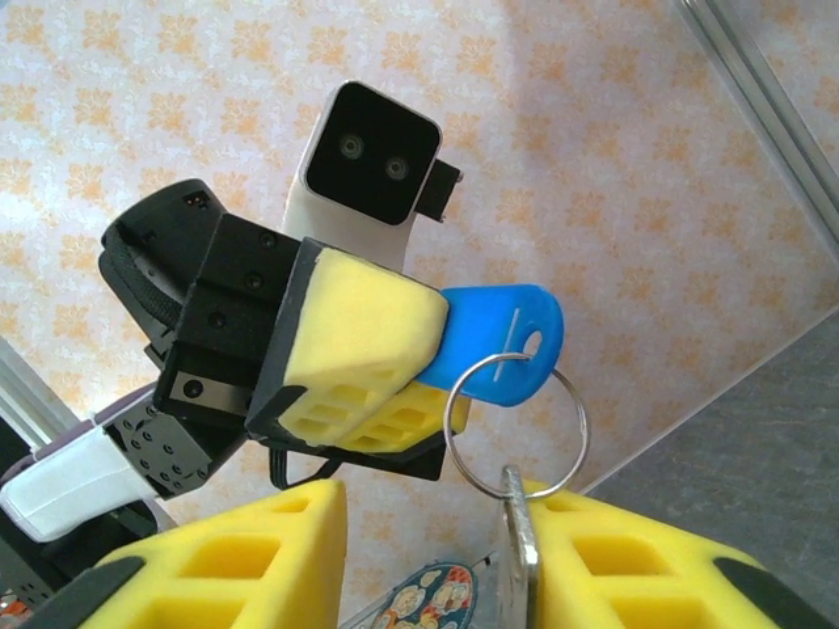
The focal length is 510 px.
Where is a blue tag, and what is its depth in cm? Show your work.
Position in the image: (493, 320)
Edge pixels: (478, 398), (510, 286)
Size in the image = sqrt((510 - 478)^2 + (398 - 286)^2) = 116 px
Actual size: about 2.2 cm
Depth = focal length * actual size / size in the image = 510 * 2.2 / 116 = 9.7 cm
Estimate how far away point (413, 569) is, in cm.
75.7
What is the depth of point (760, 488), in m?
0.489
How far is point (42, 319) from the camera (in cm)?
69.3
